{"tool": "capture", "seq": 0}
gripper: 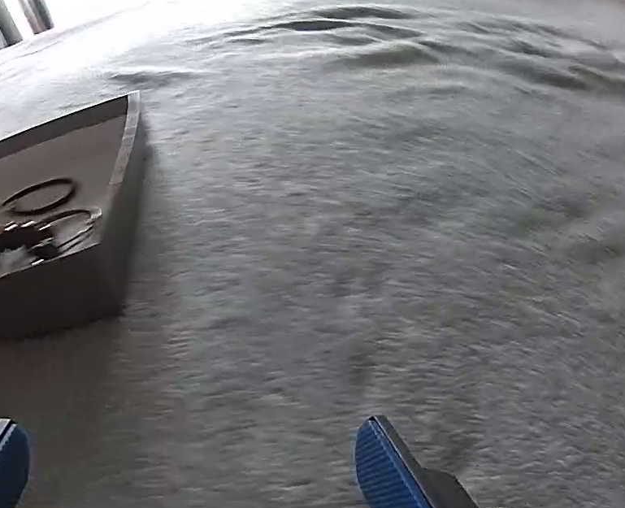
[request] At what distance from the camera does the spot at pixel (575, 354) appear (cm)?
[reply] roughly 15.1 cm
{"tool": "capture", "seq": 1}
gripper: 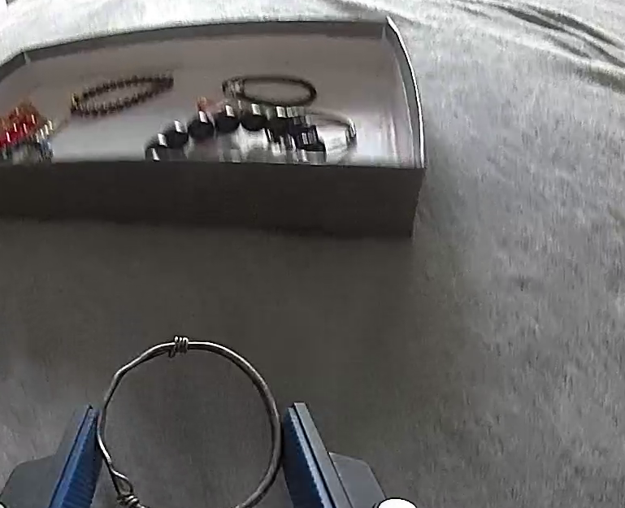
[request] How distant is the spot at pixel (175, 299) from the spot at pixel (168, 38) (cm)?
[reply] roughly 24.6 cm
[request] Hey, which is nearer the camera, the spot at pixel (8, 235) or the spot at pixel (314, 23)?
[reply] the spot at pixel (8, 235)
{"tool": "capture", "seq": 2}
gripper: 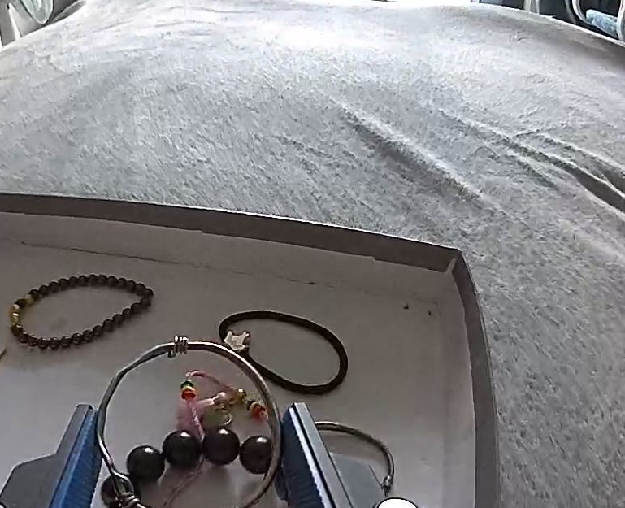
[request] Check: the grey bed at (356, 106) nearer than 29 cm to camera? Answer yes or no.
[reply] no
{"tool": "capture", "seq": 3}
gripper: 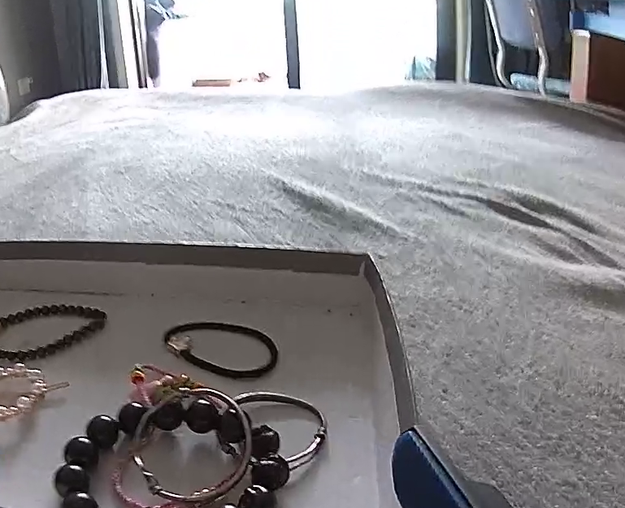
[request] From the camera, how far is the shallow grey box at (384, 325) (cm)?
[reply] roughly 23.9 cm
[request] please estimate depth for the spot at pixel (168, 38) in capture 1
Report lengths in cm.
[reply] roughly 33.9 cm
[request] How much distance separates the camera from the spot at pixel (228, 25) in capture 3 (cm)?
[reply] roughly 271.3 cm
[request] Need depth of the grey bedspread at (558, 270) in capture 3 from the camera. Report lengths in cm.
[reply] roughly 34.9 cm
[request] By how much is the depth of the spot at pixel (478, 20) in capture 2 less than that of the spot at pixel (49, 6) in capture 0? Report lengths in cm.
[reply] 161.6 cm
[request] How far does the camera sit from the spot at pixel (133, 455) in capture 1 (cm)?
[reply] roughly 13.2 cm
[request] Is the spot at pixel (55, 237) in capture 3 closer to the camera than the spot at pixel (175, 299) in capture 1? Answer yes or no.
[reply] no
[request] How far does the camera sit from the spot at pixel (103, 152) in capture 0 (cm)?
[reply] roughly 33.7 cm
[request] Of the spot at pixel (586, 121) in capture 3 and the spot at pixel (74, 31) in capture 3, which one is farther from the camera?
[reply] the spot at pixel (74, 31) in capture 3
